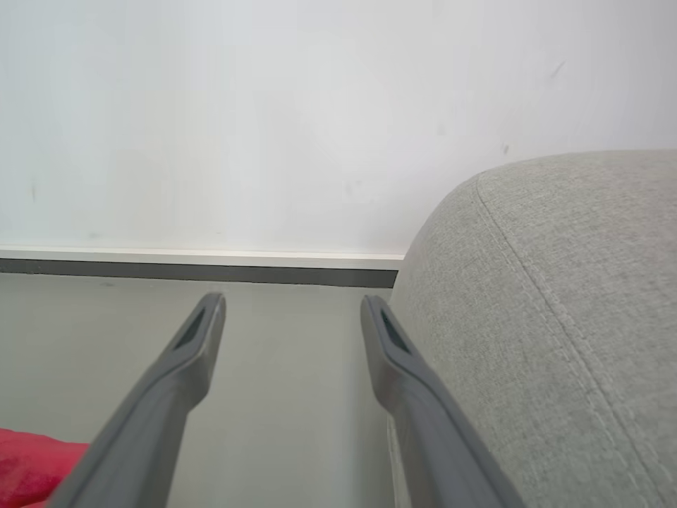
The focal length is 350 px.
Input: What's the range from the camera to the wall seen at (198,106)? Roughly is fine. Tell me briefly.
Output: It's about 477 mm away.
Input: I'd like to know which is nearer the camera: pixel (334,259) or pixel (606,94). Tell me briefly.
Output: It's pixel (606,94).
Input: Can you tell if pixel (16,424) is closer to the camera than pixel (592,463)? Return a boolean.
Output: false
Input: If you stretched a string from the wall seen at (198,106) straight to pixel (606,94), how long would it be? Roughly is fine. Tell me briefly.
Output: Approximately 535 mm.
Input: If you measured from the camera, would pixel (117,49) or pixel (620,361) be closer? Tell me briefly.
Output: Pixel (620,361) sits closer.
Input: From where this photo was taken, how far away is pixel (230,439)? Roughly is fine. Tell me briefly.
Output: Around 410 mm.
